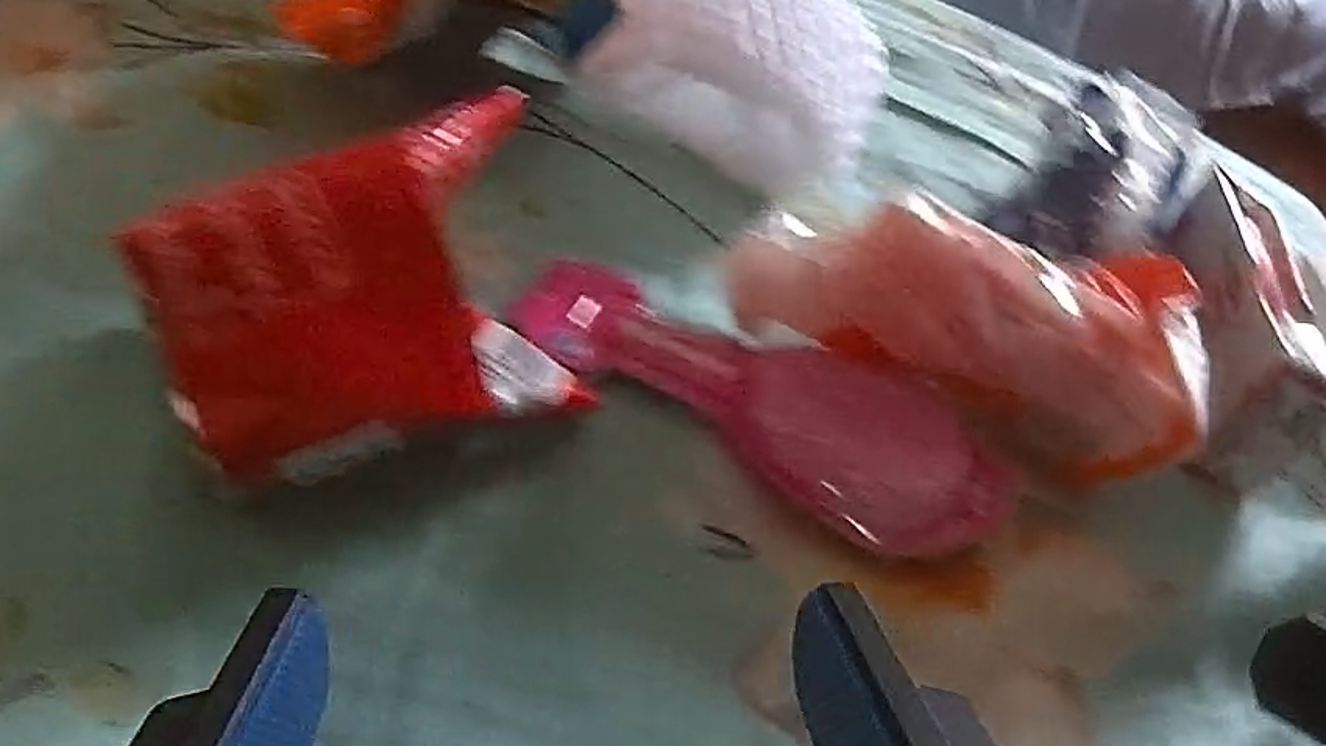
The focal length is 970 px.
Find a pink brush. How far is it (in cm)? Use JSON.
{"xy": [854, 442], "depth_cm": 18.2}
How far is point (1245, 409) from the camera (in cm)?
20.3
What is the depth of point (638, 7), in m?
0.224
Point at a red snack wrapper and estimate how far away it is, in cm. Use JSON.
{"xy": [315, 328], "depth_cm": 13.1}
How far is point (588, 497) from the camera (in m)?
0.175
